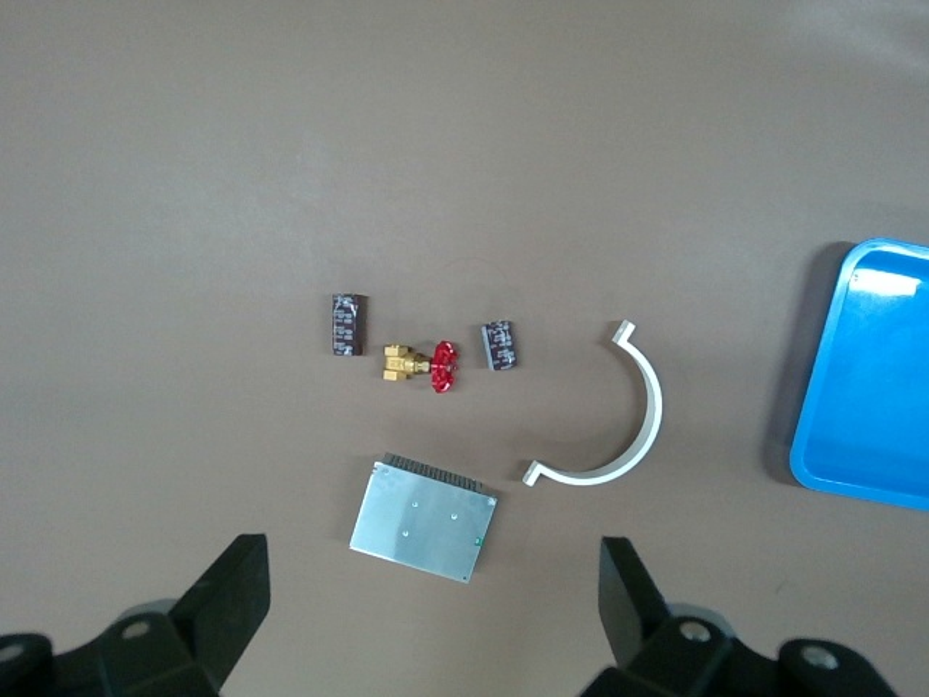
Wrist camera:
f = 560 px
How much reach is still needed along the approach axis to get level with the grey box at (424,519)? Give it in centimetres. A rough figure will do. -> I'd say 40 cm.
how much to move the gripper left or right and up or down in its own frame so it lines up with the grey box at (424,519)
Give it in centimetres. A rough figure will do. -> Move 4 cm to the left and 14 cm down.
